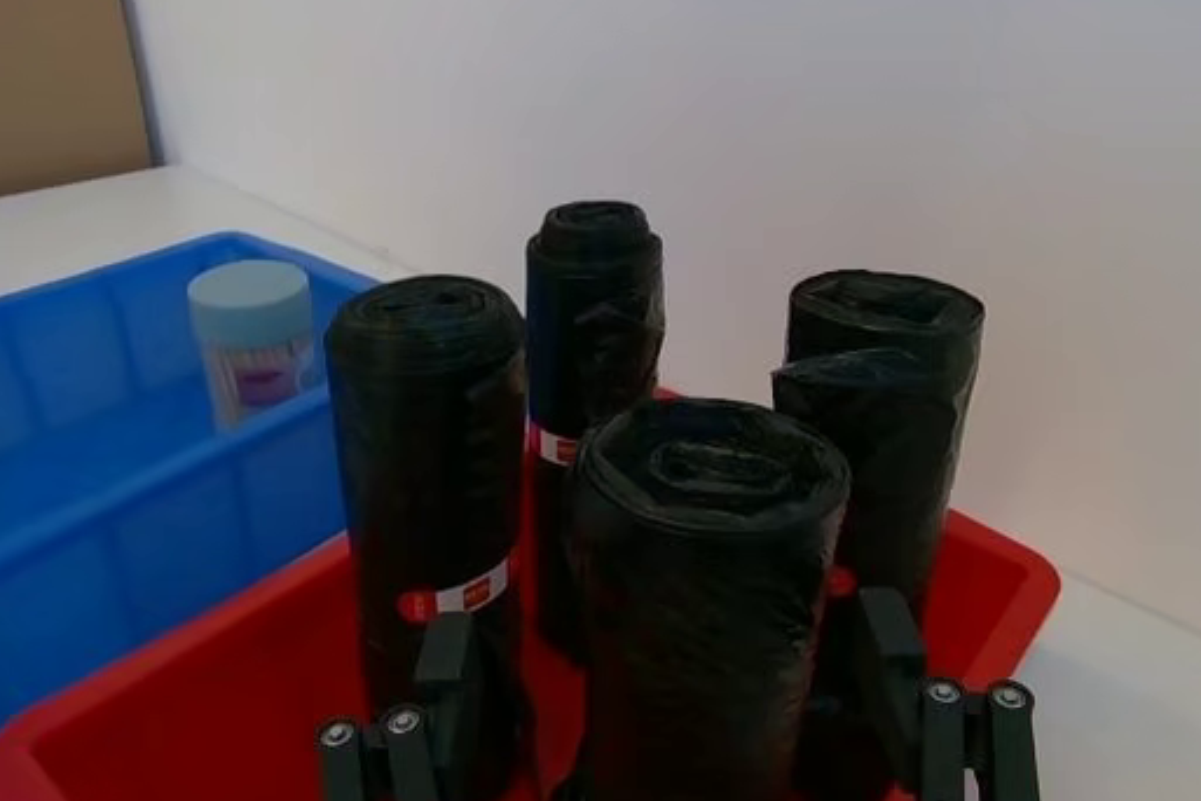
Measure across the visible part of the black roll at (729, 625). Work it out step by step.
Physical span ≈ 4.4 cm
Edge pixels: (580, 615), (818, 632)
Span in pixels = √((818 − 580)² + (632 − 615)²) = 239 px
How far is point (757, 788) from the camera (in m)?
0.185
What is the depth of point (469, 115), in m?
0.529
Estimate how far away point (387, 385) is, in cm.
19.8
